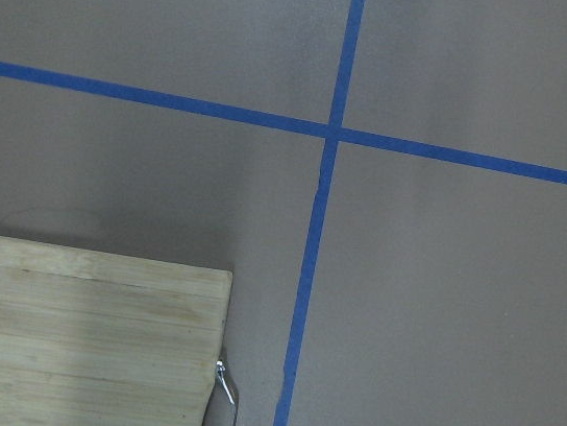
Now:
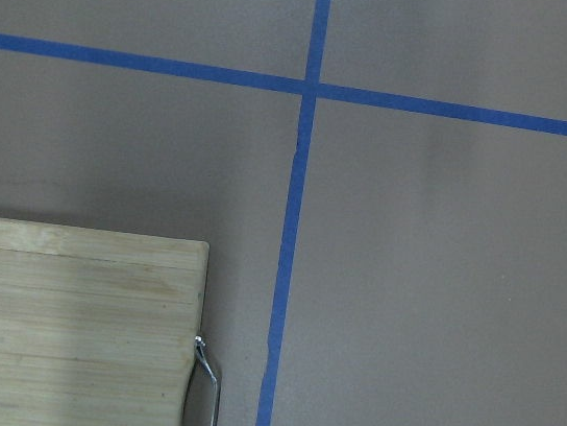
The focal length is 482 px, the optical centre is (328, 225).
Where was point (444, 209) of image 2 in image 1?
[453, 248]
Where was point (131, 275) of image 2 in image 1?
[160, 300]
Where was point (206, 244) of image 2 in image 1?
[231, 274]
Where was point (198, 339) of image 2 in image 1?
[219, 364]
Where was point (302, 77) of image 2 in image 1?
[326, 122]
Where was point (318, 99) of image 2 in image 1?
[340, 142]
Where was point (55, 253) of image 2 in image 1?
[90, 277]
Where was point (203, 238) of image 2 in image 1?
[228, 268]
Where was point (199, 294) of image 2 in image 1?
[222, 321]
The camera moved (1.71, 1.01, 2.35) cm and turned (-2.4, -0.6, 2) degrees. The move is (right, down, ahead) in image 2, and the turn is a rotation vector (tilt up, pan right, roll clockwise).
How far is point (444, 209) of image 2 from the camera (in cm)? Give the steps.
Match in image 1: (453, 248)
Lens distortion: small
Without the rotation = (453, 248) rotated by (2.4, 0.6, -2) degrees = (459, 223)
Shift in x = 459 - 444 = 15 px
Pixels from centre = 459 - 328 = 131 px
Depth = (focal length × move right - pixels from centre × move ahead) / shift = (482 × 1.71 - 131 × 2.35) / 15 = (824.22 - 307.85) / 15 = 516.37 / 15 = 34.4 cm
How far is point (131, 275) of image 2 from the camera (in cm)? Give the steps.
Match in image 1: (160, 300)
Lens distortion: small
Without the rotation = (160, 300) rotated by (2.4, 0.6, -2) degrees = (169, 285)
Shift in x = 169 - 131 = 38 px
Pixels from centre = 169 - 328 = -159 px
Depth = (focal length × move right - pixels from centre × move ahead) / shift = (482 × 1.71 - (-159) × 2.35) / 38 = (824.22 - (-373.65)) / 38 = 1197.87 / 38 = 31.5 cm
